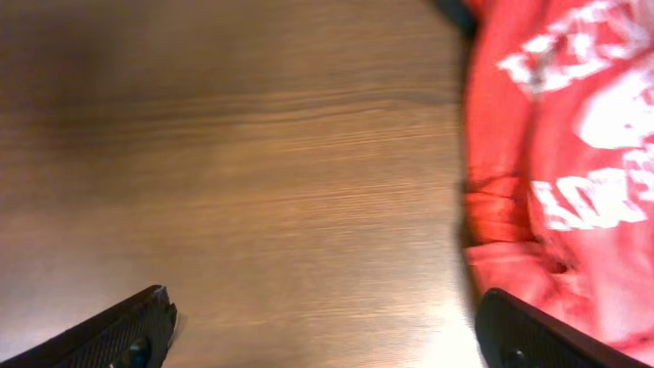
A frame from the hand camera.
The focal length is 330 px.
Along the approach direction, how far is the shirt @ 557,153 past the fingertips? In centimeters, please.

16.7 cm forward.

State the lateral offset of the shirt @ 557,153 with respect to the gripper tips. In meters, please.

For the shirt @ 557,153: 0.177 m to the right.

